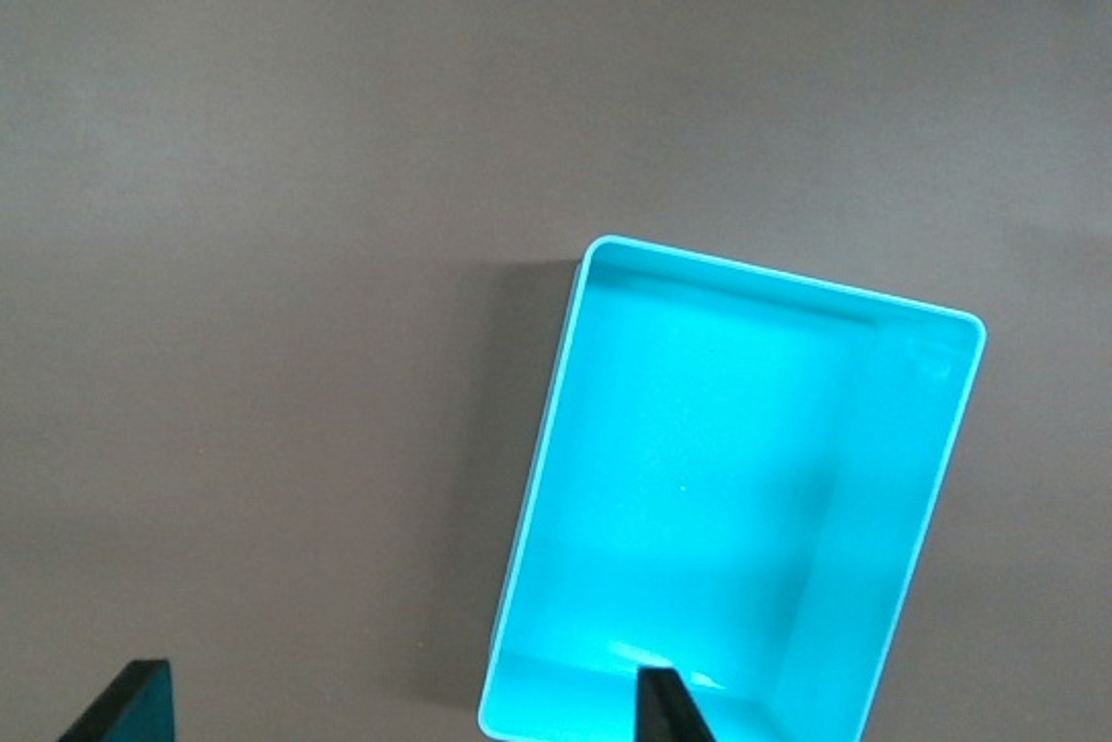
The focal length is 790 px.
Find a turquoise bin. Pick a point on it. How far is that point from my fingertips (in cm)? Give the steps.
Where the fingertips would meet: at (410, 683), depth ~ 16.4 cm
Turquoise bin: at (751, 428), depth ~ 57.2 cm
Ahead = object depth - fingertip depth = 57.2 - 16.4 = 40.8 cm
Right of the fingertips ~ 22.0 cm
Down from the fingertips ~ -3.6 cm
Distance = sqrt(ahead**2 + right**2 + down**2) = sqrt(40.8**2 + 22.0**2 + (-3.6)**2) = 46.5 cm
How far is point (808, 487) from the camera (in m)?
0.58
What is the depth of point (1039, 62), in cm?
53.3
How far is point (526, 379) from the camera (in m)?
0.57
